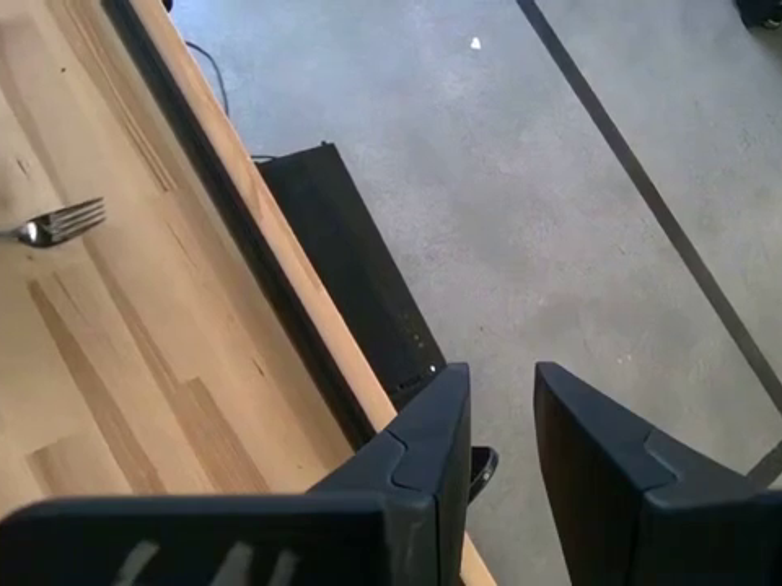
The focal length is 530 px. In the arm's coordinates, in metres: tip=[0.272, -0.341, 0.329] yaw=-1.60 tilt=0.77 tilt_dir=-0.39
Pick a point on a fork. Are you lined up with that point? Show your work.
Fork: pixel (62, 225)
Where the gripper would land if it went straight down: (324, 461)
Error right in the picture ≈ -0.213 m
Error up in the picture ≈ 0.167 m
Picture right, in the arm's axes = (cos(yaw), sin(yaw)) = (cos(-1.60), sin(-1.60)) = (-0.029, -1.000)
Picture up, in the arm's axes = (-sin(yaw), cos(yaw)) = (1.000, -0.029)
Move = error right * picture right + error up * picture up = -0.213 * (-0.029, -1.000) + 0.167 * (1.000, -0.029) = (0.173, 0.208) m
Target = tip + move = (0.272, -0.341) + (0.173, 0.208) = (0.445, -0.133) m
Distance to move = sqrt(0.173^2 + 0.208^2) = 0.271 m
Lined up (within 0.02 m)? 0.271 >= 0.02, so no
